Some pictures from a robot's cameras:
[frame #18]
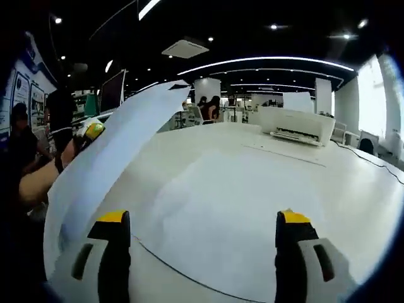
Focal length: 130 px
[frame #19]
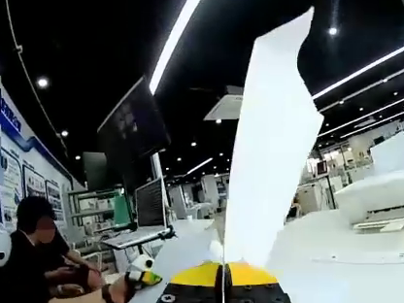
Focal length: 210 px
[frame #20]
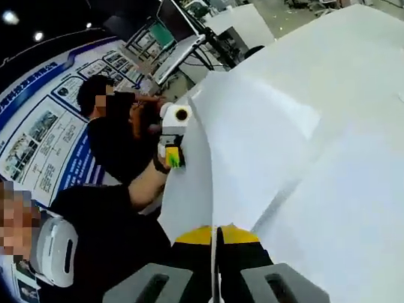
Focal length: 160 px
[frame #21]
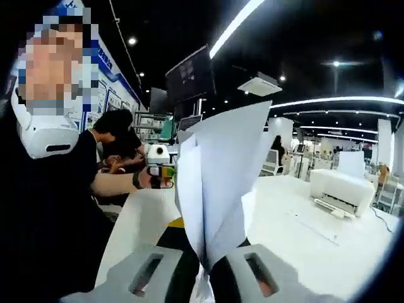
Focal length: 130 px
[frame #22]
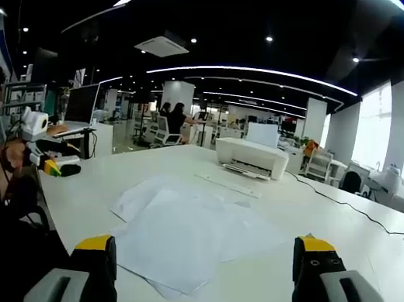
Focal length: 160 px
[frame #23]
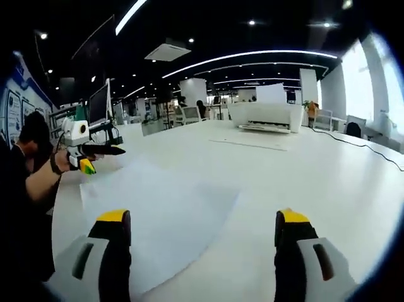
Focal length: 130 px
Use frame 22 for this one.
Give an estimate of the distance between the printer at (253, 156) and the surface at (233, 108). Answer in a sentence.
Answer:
The estimated distance from the surface at (233, 108) to the printer at (253, 156) is 488.6 centimeters.
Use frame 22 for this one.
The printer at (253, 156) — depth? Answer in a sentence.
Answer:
From where the picture was taken, the printer at (253, 156) is about 86.6 centimeters away.
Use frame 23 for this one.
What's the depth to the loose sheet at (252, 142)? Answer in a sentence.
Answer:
The picture puts the loose sheet at (252, 142) at a depth of 44.6 centimeters.
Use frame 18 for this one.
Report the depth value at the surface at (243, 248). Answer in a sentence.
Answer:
Measured from the camera, the surface at (243, 248) is 10.3 centimeters away.
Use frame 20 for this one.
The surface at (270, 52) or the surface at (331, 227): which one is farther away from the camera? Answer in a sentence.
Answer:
Of the surface at (270, 52) and the surface at (331, 227), the more remote from the camera is the surface at (270, 52).
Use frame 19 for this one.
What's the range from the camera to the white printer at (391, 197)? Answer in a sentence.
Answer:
The depth at the white printer at (391, 197) is 44.8 centimeters.
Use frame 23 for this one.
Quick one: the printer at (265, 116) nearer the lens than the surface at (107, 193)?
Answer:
no
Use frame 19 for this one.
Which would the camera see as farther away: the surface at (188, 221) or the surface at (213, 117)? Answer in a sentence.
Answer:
Of the surface at (188, 221) and the surface at (213, 117), the more distant from the viewpoint is the surface at (213, 117).
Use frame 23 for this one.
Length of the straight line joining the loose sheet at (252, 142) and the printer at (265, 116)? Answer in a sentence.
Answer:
The segment joining the loose sheet at (252, 142) and the printer at (265, 116) has a length of 30.0 centimeters.
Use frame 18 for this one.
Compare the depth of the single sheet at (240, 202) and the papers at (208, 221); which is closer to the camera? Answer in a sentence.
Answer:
Looking at the single sheet at (240, 202) and the papers at (208, 221), what sits nearer the lens is the papers.
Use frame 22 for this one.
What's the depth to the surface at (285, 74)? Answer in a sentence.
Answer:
Along the camera's viewing axis, the surface at (285, 74) is 336.4 centimeters out.
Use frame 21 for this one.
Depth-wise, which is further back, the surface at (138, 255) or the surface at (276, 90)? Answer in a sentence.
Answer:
In terms of distance to the camera, between the surface at (138, 255) and the surface at (276, 90) the larger belongs to the surface at (276, 90).
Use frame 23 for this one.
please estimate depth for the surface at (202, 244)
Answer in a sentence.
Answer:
The picture puts the surface at (202, 244) at a depth of 11.9 centimeters.
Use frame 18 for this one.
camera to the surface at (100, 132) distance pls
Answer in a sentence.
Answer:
The camera sees the surface at (100, 132) at a depth of 16.5 centimeters.
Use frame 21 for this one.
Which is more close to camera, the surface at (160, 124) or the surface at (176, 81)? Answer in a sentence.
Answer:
Checking the surface at (160, 124) against the surface at (176, 81), the one with less depth is the surface at (176, 81).
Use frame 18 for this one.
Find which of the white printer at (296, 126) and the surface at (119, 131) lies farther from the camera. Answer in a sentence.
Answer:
Of the two, the white printer at (296, 126) and the surface at (119, 131), the farther is the white printer at (296, 126).
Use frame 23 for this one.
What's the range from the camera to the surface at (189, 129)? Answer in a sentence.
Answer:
The z-distance from the camera to the surface at (189, 129) is 82.2 centimeters.
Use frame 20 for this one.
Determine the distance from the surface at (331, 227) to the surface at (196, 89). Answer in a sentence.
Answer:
As the crow flies, the surface at (331, 227) to the surface at (196, 89) is 59.3 centimeters.
